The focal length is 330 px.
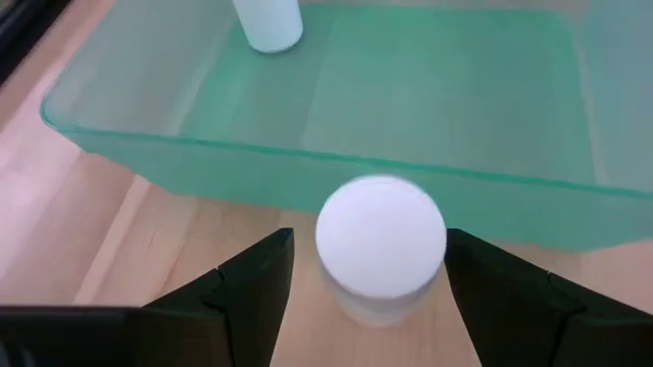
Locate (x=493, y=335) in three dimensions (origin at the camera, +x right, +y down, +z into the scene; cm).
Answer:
(3.9, 3.5, 7.7)

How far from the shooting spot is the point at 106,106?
156 mm

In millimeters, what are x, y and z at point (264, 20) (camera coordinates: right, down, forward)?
(-40, -103, 204)

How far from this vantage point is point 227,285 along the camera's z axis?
0.066m

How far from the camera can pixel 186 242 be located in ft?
0.563

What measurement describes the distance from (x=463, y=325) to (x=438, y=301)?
0.045ft

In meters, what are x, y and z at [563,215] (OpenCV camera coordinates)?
(0.081, 0.010, 0.114)

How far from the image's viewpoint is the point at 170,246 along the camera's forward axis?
0.171 meters

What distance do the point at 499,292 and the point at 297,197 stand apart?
95 millimetres

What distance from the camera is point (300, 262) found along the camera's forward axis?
6.30 inches

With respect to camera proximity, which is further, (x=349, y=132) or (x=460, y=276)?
(x=349, y=132)

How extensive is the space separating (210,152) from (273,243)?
0.047 metres

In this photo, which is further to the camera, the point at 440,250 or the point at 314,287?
the point at 314,287

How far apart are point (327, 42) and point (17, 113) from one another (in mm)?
222

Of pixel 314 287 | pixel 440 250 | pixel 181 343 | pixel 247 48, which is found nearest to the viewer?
pixel 181 343

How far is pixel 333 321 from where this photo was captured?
0.146 m

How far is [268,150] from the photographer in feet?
0.361

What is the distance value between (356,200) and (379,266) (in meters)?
0.020

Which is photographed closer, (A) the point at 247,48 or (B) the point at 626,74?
(B) the point at 626,74

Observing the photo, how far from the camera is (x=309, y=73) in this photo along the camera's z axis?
0.215 metres

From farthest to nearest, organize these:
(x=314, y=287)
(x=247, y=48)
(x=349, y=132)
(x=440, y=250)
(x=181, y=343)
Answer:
(x=247, y=48) > (x=349, y=132) > (x=314, y=287) > (x=440, y=250) > (x=181, y=343)

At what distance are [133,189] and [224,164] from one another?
0.317 ft

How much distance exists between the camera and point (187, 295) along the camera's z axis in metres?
0.063
